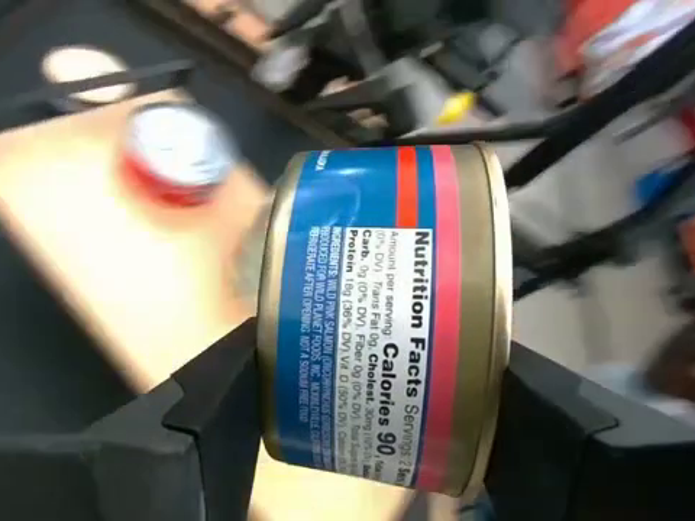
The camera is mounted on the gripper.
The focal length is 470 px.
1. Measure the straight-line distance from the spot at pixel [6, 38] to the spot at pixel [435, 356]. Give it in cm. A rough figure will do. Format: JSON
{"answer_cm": 67}
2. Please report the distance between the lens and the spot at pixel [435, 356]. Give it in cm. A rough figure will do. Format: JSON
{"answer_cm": 8}
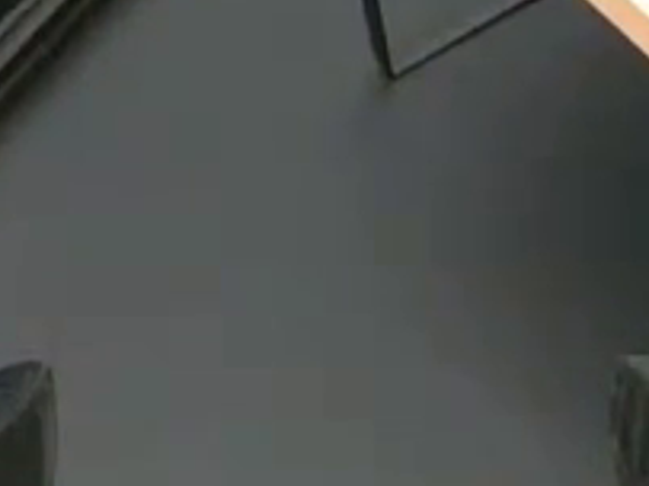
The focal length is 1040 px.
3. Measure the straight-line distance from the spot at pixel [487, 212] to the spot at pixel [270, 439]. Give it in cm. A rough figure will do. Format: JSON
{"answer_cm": 11}
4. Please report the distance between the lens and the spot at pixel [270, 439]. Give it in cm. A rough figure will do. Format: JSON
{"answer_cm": 33}
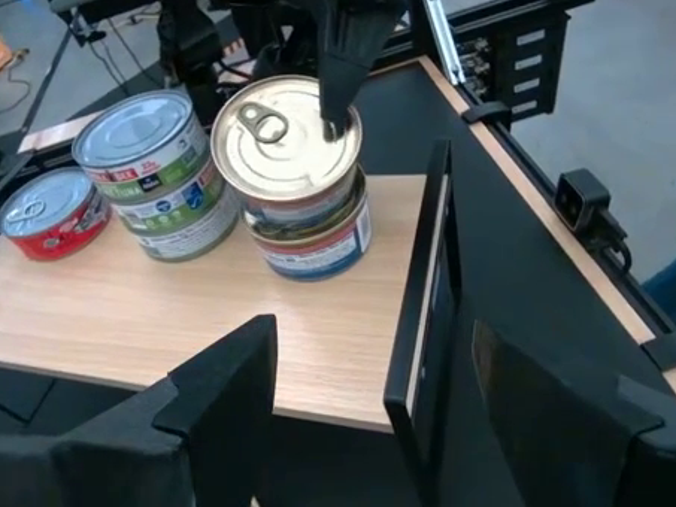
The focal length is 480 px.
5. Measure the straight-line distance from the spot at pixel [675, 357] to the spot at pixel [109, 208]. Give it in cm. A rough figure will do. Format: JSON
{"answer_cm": 49}
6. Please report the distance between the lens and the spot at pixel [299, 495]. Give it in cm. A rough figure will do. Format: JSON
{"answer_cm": 38}
